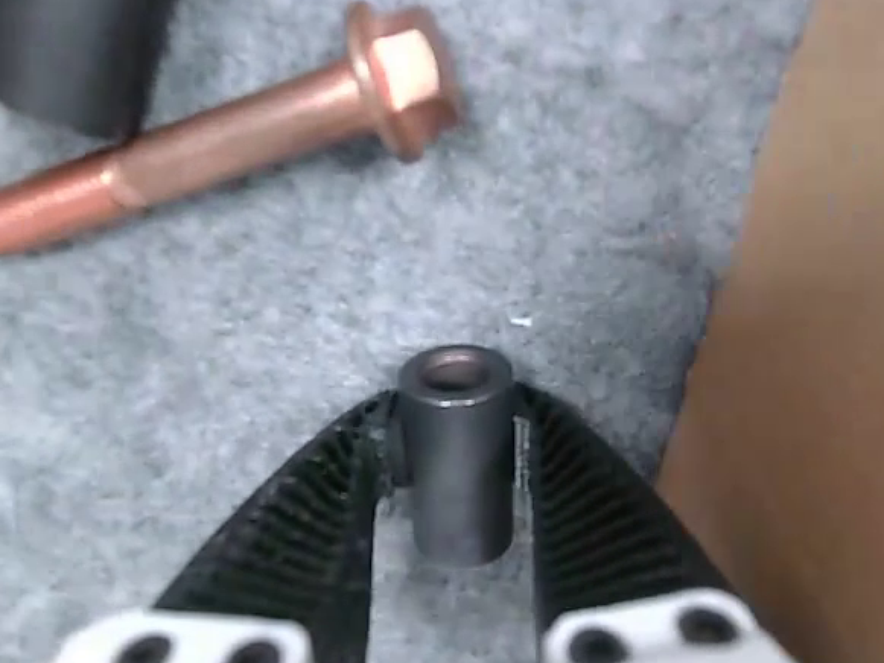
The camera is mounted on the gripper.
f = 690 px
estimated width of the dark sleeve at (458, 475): 1.8 cm
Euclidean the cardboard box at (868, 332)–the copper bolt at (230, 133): 8.0 cm
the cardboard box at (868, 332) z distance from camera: 7.1 cm
